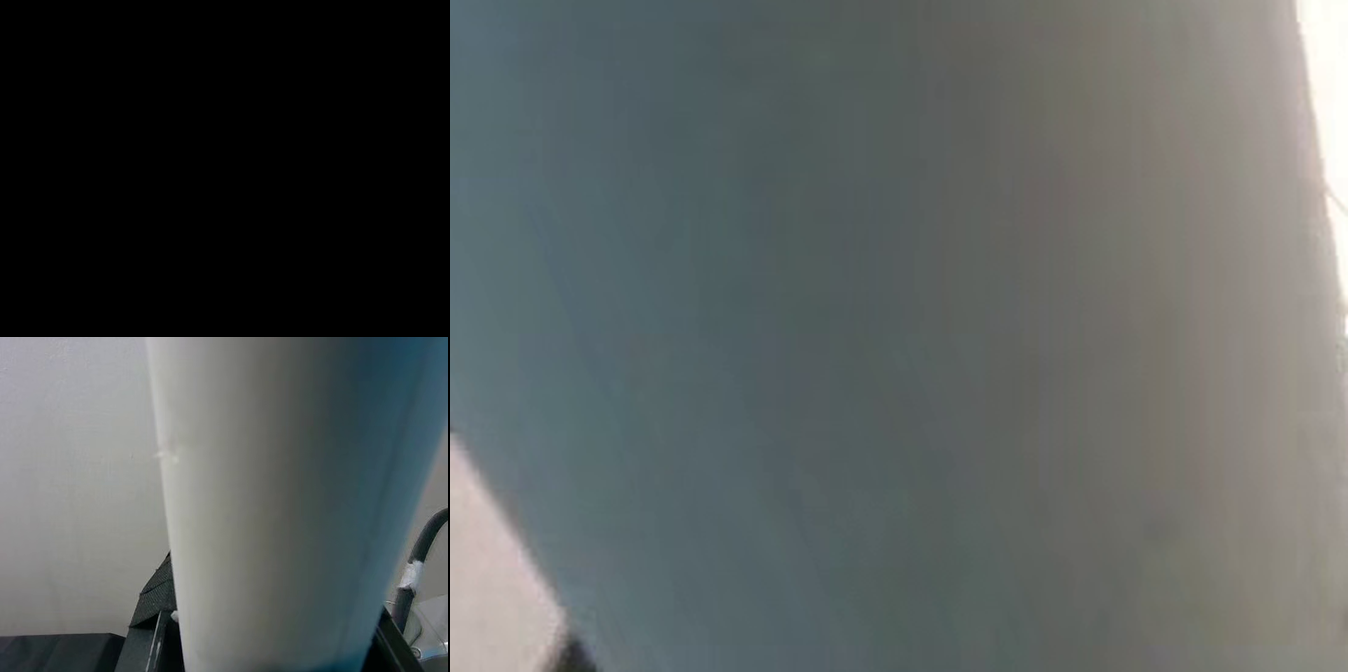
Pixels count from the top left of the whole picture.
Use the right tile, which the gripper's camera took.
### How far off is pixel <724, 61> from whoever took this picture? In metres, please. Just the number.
0.043

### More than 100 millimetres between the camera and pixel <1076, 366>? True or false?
False

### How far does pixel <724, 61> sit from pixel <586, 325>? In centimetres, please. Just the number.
1.5

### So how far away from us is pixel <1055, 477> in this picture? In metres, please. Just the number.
0.050

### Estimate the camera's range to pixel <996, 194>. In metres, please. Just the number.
0.044

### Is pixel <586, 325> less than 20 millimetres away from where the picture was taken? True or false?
False

